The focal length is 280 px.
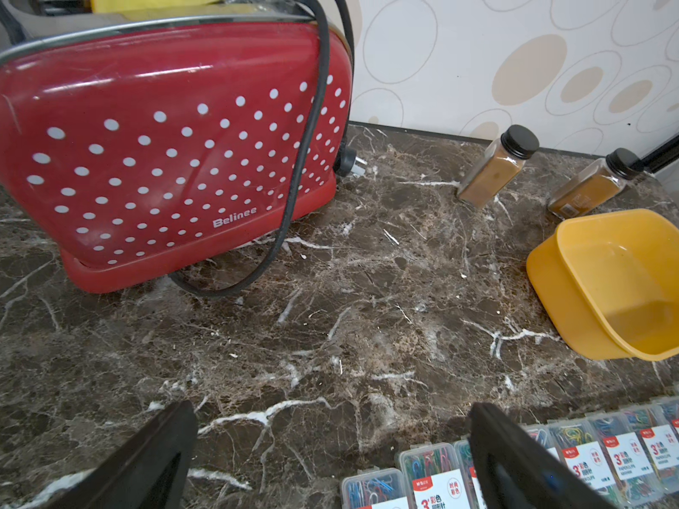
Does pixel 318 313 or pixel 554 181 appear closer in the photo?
pixel 318 313

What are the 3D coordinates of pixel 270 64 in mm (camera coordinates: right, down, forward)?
(-43, -111, 176)

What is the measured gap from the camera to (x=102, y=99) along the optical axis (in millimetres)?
137

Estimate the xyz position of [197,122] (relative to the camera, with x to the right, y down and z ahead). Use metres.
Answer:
(-0.087, -0.076, 0.171)

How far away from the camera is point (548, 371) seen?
341mm

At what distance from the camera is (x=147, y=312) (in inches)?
10.25

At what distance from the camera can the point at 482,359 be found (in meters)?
0.326

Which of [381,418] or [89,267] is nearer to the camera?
[89,267]

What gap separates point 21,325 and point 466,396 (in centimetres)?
41.5

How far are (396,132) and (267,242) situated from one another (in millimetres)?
284

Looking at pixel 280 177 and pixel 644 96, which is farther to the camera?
pixel 644 96

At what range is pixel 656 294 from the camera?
0.436m

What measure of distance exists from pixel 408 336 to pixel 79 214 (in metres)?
0.299

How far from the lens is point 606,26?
42.0 centimetres

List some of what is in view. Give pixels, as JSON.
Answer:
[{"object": "trailing black cord", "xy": [296, 176]}]

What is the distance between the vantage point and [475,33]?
0.406 meters

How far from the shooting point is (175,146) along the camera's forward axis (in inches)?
6.87

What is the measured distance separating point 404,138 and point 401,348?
12.36 inches
